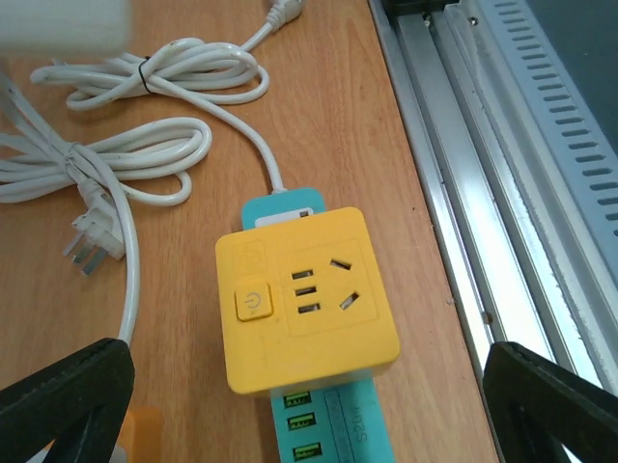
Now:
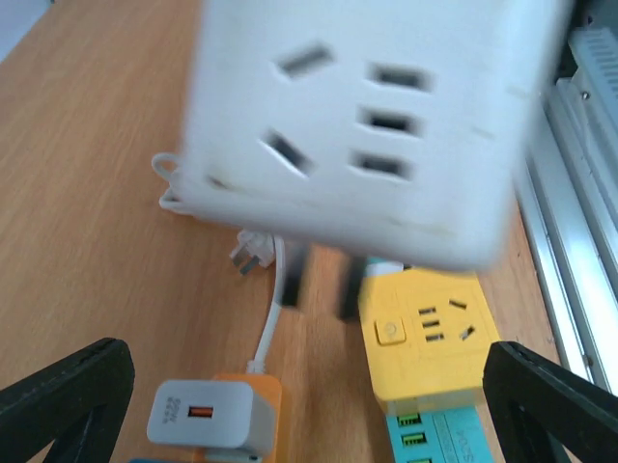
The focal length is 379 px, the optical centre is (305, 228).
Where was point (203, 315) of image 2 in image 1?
[41, 333]
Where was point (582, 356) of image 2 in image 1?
[482, 313]
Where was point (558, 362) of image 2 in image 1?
[458, 324]
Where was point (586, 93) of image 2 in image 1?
[474, 19]
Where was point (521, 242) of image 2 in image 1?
[416, 193]
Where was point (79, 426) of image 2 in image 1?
on the gripper
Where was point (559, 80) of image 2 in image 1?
[446, 6]
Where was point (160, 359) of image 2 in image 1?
out of view
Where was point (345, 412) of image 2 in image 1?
[226, 426]
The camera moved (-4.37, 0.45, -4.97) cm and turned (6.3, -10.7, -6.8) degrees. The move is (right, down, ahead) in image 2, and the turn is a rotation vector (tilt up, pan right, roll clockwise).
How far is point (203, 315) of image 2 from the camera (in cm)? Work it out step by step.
Same point in image 1: (41, 333)
Lens distortion: small
With the camera's turn undone = (41, 333) rotated by (-6.3, 10.7, 6.8) degrees = (117, 340)
Disparity in x = 117 - 203 = -86 px
Pixels from centre = 117 - 305 = -188 px
Depth = (focal length × move right - pixels from centre × move ahead) / disparity = (379 × (-4.37) - (-188) × (-4.97)) / (-86) = (-1656.23 - 934.36) / (-86) = -2590.59 / (-86) = 30.1 cm
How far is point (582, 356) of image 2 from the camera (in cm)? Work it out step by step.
Same point in image 1: (482, 313)
Lens distortion: small
With the camera's turn undone = (482, 313) rotated by (-6.3, 10.7, 6.8) degrees = (570, 399)
Disparity in y = 399 - 356 = 43 px
Pixels from centre = 399 - 228 = 171 px
Depth = (focal length × move down - pixels from centre × move ahead) / disparity = (379 × 0.45 - 171 × (-4.97)) / 43 = (170.55 - (-849.87)) / 43 = 1020.42 / 43 = 23.7 cm
